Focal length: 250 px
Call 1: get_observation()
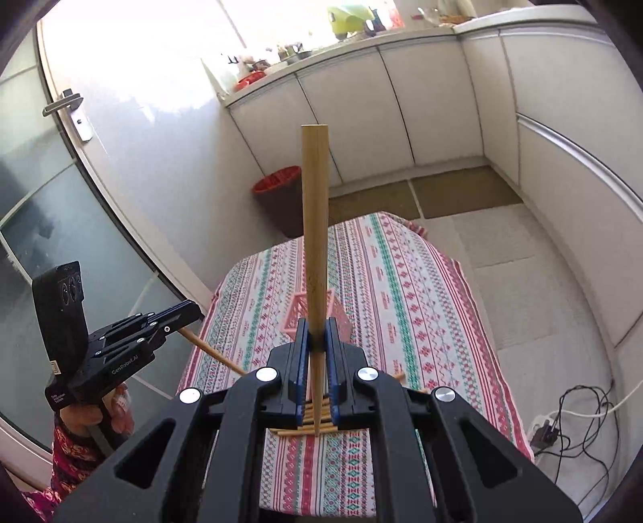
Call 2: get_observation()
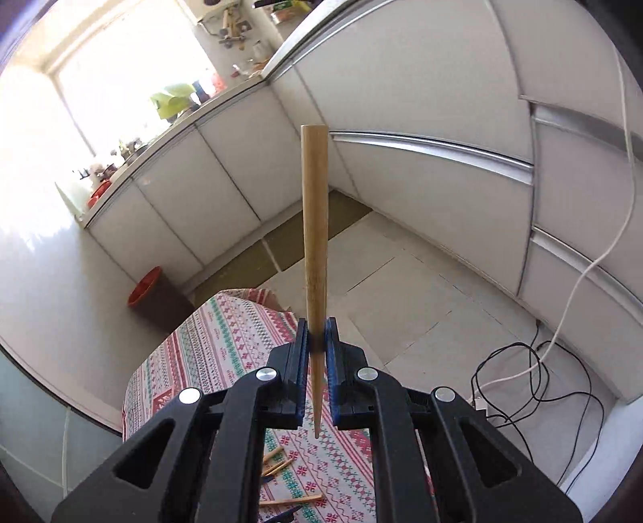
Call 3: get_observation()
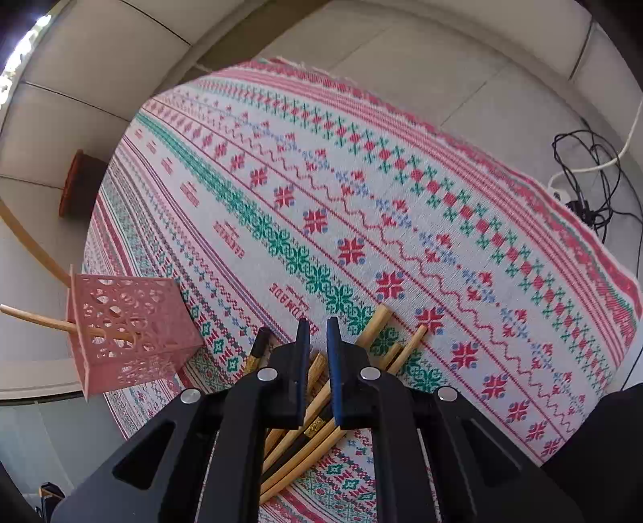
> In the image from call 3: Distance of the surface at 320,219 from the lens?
About 14.3 cm.
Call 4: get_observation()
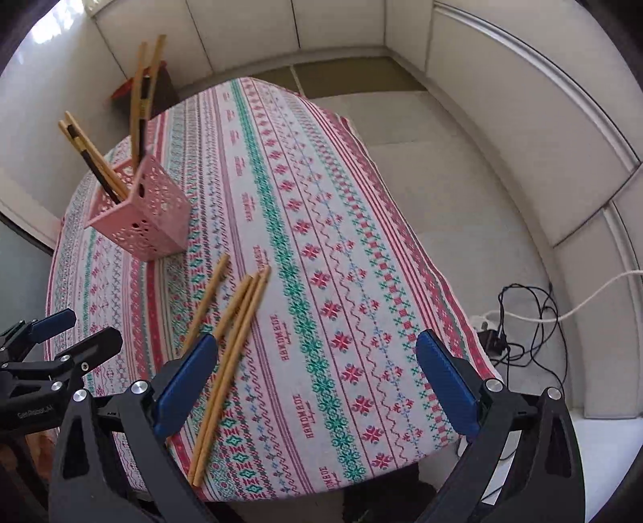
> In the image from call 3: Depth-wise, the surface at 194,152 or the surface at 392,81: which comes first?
The surface at 194,152.
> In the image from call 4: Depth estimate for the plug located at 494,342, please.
About 31.1 cm.
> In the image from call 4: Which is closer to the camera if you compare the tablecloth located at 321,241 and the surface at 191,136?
The tablecloth located at 321,241.
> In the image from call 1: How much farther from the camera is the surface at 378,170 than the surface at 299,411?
About 113.4 cm.
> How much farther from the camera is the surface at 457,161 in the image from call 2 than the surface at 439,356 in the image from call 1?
6.3 cm.
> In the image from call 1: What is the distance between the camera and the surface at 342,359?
About 8.6 cm.
